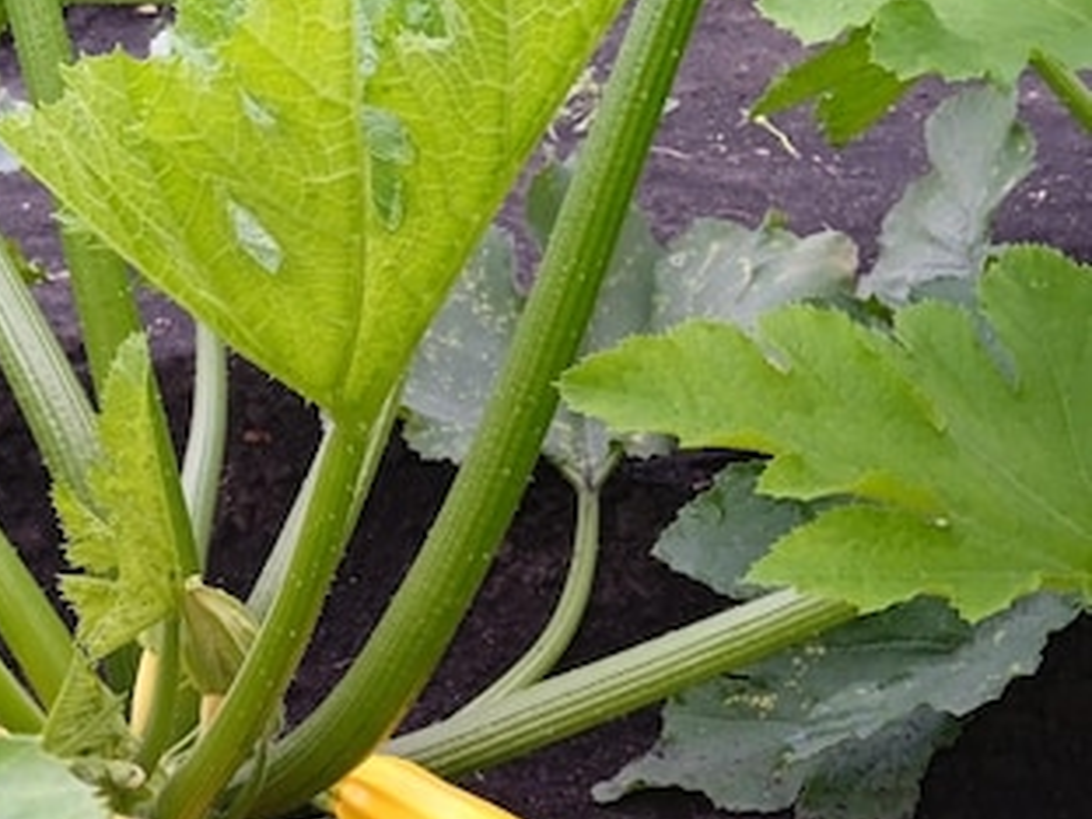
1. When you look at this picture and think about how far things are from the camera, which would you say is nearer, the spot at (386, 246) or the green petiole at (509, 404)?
the spot at (386, 246)
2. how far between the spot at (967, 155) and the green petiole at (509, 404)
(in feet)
1.1 feet
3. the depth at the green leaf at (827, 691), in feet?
4.2 feet
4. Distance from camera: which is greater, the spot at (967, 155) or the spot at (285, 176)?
the spot at (967, 155)
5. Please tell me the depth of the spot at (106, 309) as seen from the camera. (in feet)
4.2 feet
